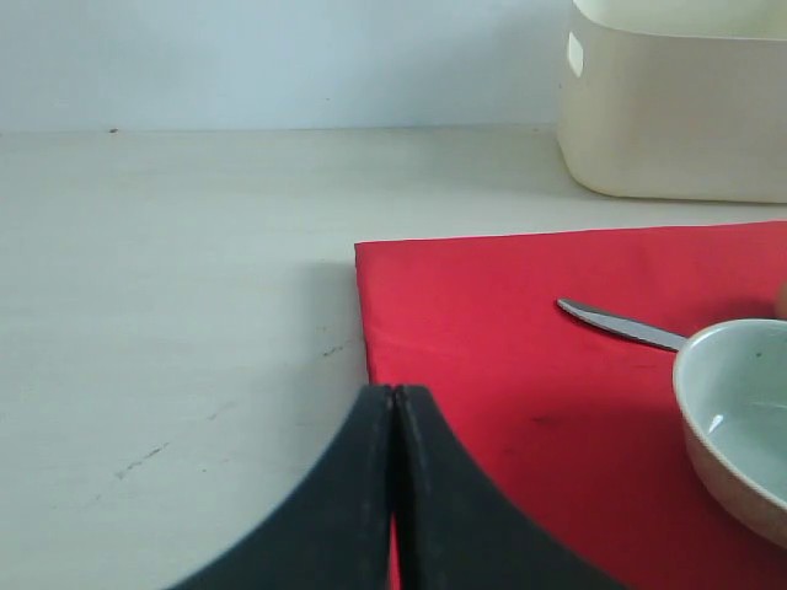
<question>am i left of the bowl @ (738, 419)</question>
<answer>Yes</answer>
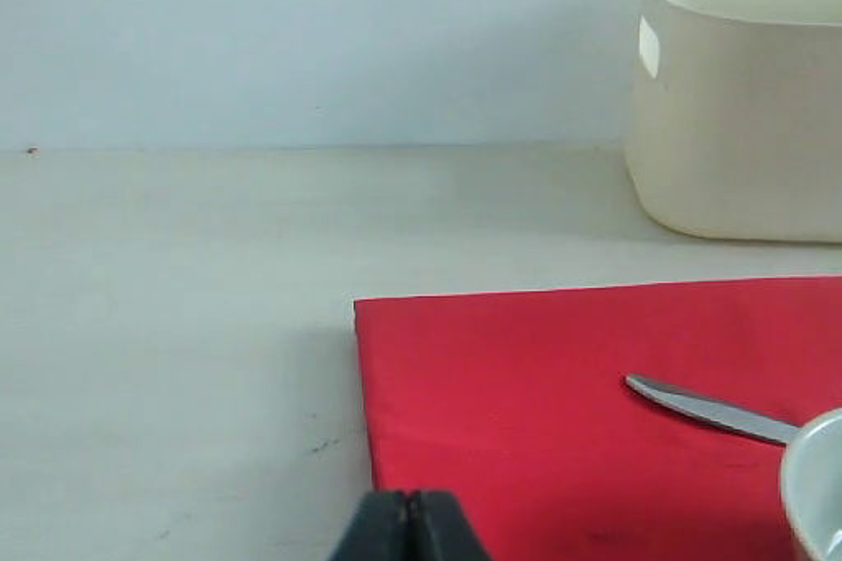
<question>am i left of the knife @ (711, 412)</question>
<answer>Yes</answer>
